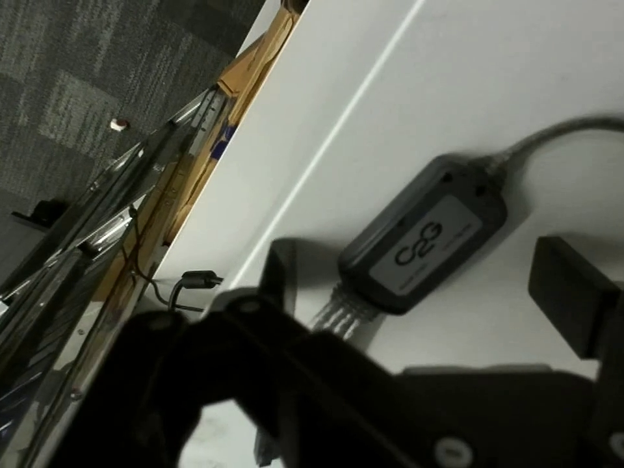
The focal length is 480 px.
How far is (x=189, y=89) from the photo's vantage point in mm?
1519

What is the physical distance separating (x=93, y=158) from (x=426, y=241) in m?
1.668

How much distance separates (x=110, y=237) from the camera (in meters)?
0.735

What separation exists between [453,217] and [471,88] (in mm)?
40

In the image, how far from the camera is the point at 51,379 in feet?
1.425

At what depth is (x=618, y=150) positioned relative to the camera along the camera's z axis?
149 mm

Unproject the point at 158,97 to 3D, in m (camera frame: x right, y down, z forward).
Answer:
(-0.476, -0.428, 1.530)

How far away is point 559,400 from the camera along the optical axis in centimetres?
8.3

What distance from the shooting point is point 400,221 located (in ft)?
0.501

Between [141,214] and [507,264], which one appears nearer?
[507,264]

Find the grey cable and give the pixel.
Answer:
[424,234]

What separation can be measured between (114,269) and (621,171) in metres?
0.545

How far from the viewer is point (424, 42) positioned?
0.138 meters

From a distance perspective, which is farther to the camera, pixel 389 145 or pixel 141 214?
pixel 141 214

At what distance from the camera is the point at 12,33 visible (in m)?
1.451

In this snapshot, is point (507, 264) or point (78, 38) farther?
point (78, 38)

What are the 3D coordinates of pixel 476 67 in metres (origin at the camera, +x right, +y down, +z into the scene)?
(0.049, -0.050, 0.140)

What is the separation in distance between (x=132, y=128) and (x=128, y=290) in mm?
1146
